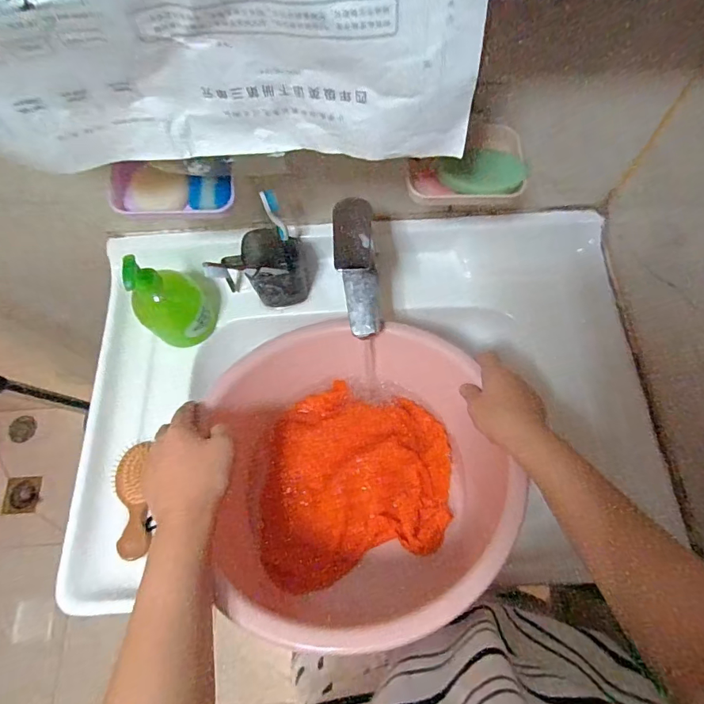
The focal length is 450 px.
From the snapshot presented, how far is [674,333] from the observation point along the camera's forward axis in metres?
0.485

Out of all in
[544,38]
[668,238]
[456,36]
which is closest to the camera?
[456,36]

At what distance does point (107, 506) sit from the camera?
0.543 meters

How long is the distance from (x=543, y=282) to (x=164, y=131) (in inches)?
19.85

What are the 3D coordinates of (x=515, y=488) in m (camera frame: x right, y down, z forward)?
(0.150, 0.125, 0.408)

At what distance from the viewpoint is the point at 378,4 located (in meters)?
0.251

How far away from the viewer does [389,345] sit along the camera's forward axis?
1.883 ft

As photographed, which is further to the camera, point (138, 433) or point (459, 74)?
point (138, 433)

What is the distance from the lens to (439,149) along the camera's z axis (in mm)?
327

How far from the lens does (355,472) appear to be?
0.547m

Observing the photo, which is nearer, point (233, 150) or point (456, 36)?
point (456, 36)

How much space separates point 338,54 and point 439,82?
6.7 cm

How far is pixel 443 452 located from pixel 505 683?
0.951ft

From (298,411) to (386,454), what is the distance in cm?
12.4

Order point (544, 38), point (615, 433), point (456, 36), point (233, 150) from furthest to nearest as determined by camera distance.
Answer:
point (615, 433)
point (544, 38)
point (233, 150)
point (456, 36)

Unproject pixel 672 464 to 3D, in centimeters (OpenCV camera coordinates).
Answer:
(36.5, 12.8, 49.9)

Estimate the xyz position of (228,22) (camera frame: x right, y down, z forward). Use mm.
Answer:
(-74, -197, 266)

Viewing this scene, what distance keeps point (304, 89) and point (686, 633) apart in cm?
44.8

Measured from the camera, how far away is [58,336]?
3.152ft

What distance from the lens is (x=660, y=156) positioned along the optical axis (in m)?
0.486

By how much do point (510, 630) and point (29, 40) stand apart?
1.873 feet

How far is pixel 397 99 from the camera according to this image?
29.7 cm

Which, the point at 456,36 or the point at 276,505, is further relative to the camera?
the point at 276,505
